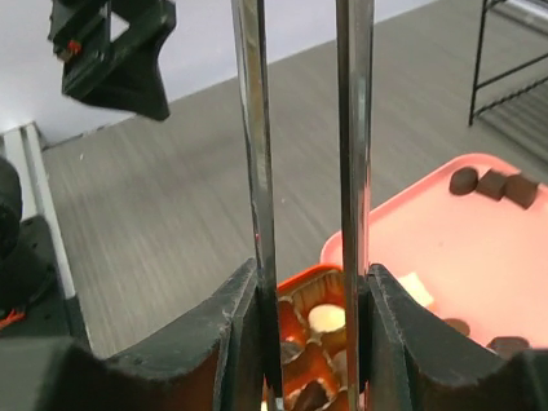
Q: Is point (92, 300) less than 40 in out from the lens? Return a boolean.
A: True
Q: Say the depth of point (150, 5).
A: 33.6 cm.
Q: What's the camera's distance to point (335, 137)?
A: 58.7 cm.
